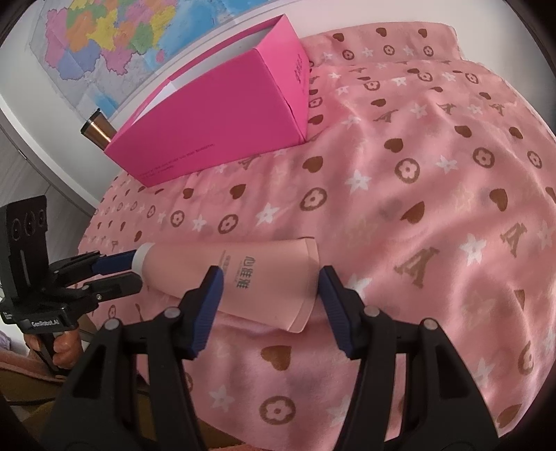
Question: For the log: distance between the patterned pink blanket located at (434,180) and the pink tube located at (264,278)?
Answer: The distance is about 13.2 centimetres.

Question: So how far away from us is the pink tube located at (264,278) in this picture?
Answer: It's about 12.4 centimetres away.

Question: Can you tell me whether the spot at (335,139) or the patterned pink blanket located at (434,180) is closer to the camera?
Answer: The patterned pink blanket located at (434,180) is the nearer one.

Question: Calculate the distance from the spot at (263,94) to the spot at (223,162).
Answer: I'd say 10.8 centimetres.

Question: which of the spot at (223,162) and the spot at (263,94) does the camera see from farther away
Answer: The more distant is the spot at (223,162).

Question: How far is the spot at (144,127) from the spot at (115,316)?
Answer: ~23.1 centimetres

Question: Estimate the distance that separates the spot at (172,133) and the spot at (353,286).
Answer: Approximately 22.9 centimetres.

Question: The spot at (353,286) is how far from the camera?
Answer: The depth is 10.7 centimetres.

